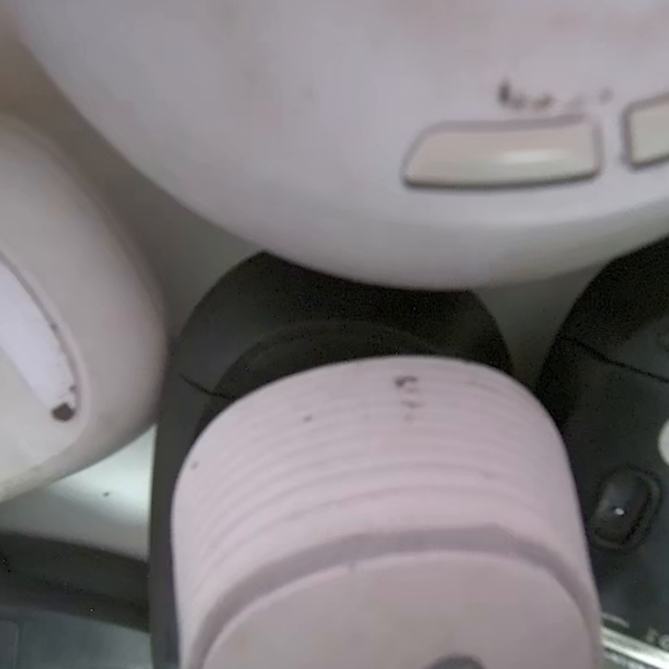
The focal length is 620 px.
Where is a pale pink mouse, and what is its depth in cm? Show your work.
Position in the image: (378, 602)
Opposite edges: (177, 656), (592, 578)
Apparent size = √((592 − 177)² + (656 − 578)²) = 422 px
Physical size ≈ 5.3 cm
Distance = focal length × physical size / apparent size = 620 × 5.3 / 422 = 7.8 cm
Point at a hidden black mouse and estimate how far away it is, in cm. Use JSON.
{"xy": [329, 316], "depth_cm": 8.9}
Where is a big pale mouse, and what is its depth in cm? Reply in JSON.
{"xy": [472, 45], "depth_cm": 5.4}
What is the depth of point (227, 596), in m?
0.075
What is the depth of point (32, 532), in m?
0.140
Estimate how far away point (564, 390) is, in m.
0.094
